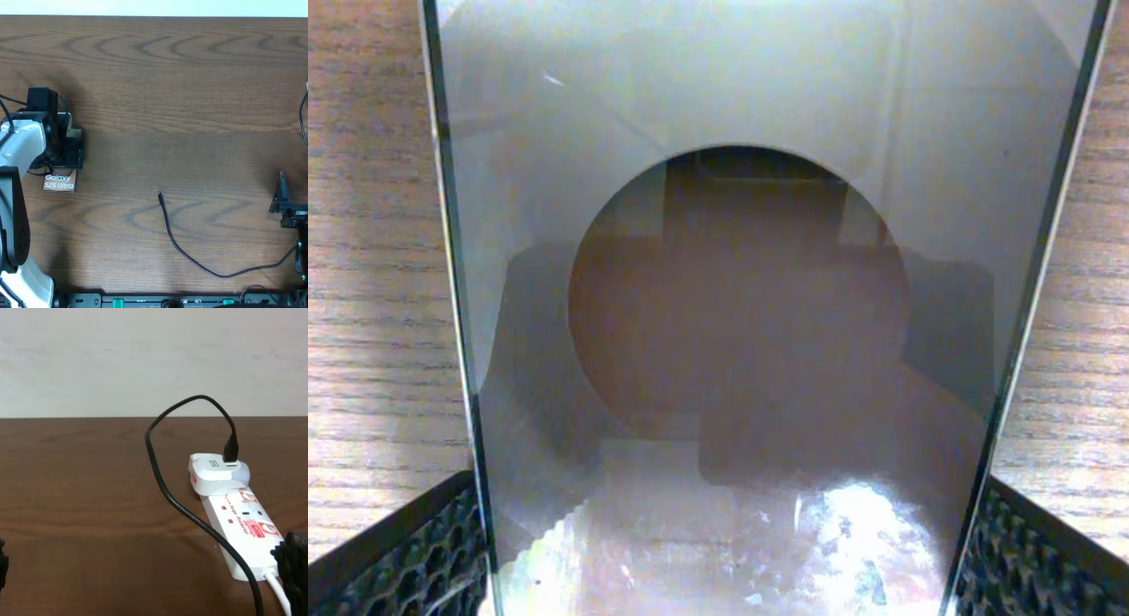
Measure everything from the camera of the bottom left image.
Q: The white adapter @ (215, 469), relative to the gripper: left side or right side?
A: Right
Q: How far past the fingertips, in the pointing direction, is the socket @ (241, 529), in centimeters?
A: 16 cm
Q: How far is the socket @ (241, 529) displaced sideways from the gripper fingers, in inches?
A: 4 in right
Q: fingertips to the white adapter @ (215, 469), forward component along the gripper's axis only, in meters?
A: 0.23 m
